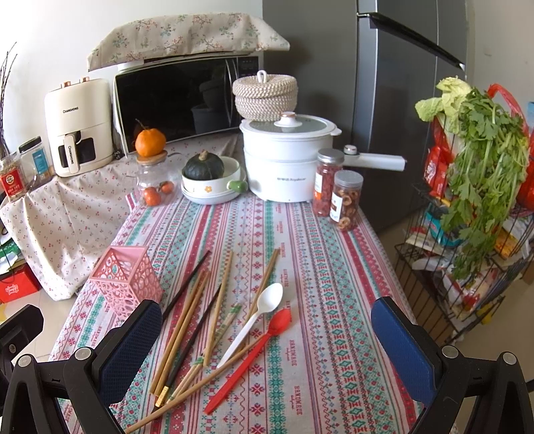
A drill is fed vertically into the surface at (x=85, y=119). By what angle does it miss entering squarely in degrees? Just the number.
88
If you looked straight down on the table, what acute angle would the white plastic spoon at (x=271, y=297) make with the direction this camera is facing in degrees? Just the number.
37
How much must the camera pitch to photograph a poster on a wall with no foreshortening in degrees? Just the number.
34
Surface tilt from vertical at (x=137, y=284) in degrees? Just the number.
4
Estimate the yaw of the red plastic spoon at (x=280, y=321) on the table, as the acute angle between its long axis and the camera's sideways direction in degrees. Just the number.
57
